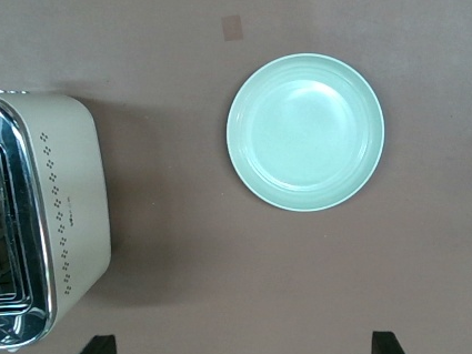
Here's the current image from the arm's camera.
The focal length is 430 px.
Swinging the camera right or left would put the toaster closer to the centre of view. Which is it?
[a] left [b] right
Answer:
a
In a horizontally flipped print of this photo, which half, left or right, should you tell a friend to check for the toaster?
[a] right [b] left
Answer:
a
